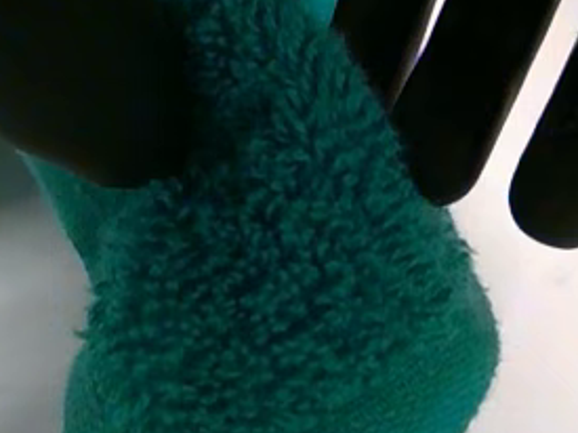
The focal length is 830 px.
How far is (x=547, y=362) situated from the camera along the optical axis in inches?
10.48

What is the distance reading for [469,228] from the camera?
290mm

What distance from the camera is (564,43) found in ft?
1.412

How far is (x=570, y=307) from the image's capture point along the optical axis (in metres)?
0.291

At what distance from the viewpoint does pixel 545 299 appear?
0.287 metres

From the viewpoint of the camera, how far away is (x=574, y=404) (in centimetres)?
26.1
